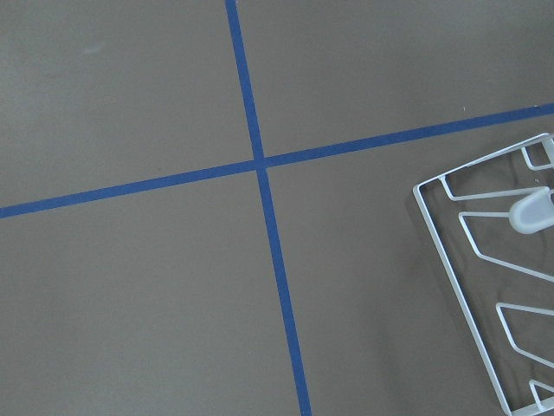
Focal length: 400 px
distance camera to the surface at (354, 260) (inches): 15.0
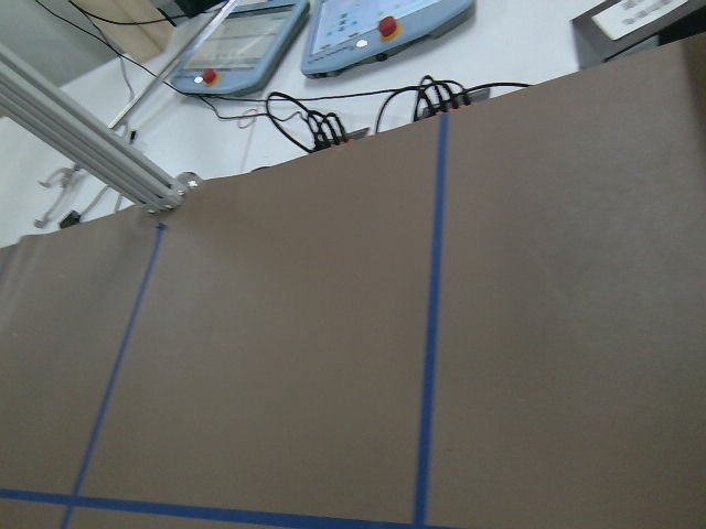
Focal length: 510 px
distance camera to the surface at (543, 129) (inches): 18.6
